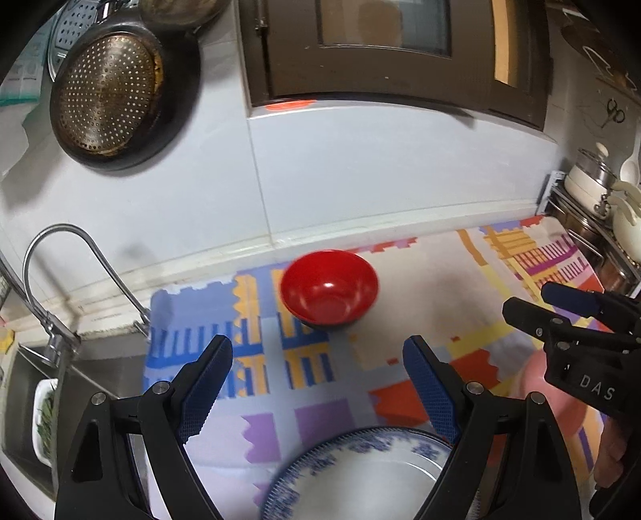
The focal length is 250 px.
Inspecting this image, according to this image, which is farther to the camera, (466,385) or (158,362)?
(158,362)

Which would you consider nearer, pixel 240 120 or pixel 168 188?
pixel 240 120

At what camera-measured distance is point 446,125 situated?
0.29 m

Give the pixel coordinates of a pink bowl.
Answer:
[535, 384]

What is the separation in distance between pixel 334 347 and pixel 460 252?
0.29m

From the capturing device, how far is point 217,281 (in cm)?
36.8

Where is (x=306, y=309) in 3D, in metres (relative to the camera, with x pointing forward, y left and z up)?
(0.314, 0.014, -0.047)

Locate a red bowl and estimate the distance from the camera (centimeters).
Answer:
[329, 294], 33.2 centimeters

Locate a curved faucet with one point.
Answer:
(100,257)

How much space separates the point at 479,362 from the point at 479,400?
0.856 ft

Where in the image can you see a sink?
[28, 400]

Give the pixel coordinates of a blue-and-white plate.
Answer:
(361, 472)

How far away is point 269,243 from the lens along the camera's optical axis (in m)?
0.38

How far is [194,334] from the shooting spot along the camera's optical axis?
317mm

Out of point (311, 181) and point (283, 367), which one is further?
point (311, 181)

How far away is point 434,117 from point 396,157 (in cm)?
9.2

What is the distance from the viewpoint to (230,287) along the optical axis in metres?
0.36

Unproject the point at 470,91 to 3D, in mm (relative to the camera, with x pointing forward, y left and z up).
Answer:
(226, -218, 258)

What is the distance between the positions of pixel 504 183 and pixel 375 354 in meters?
0.47

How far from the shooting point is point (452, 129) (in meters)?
0.30

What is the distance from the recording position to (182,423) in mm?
58

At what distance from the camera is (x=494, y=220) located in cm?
44.2

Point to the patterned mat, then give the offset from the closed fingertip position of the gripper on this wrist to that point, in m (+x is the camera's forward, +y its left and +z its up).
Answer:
(441,288), offset (0.216, -0.191, 0.010)
